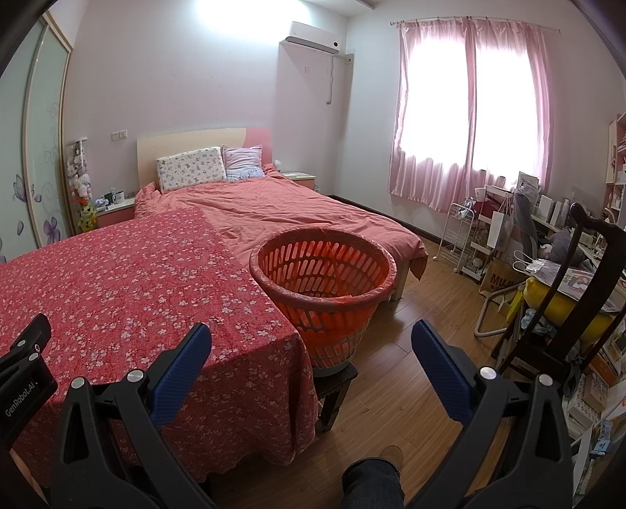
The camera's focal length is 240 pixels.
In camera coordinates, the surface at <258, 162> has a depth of 93 inches.
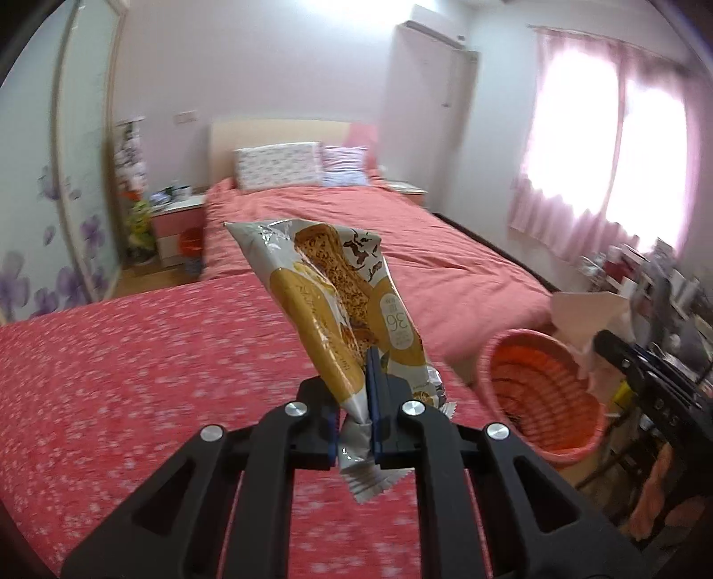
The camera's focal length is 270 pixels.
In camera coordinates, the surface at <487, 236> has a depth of 106 inches.
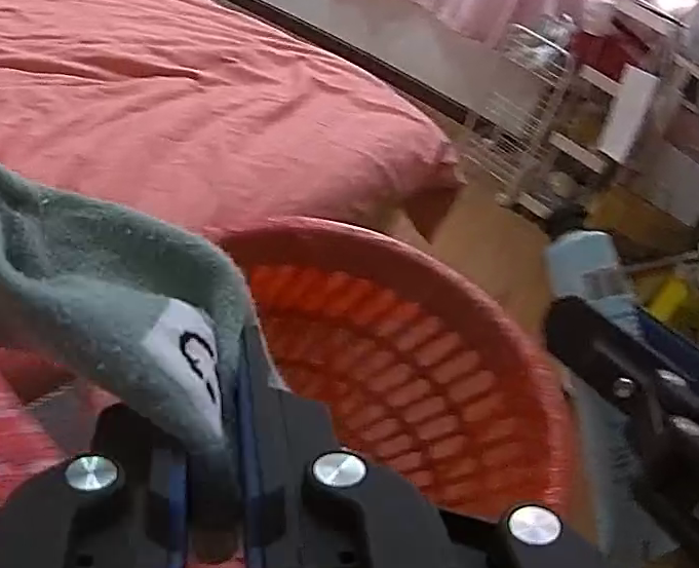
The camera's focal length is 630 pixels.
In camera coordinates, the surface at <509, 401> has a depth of 16 inches.
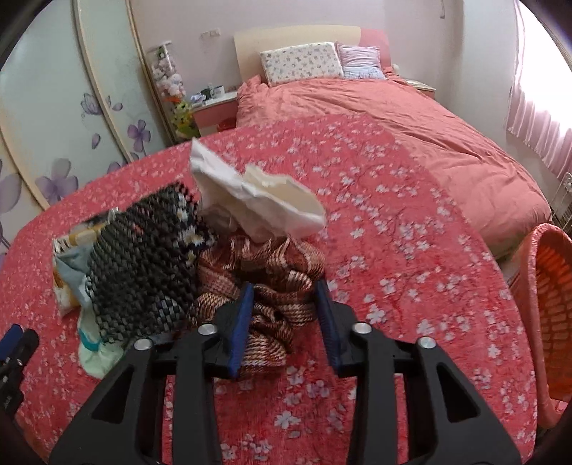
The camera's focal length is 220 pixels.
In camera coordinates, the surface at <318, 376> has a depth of 4 inches.
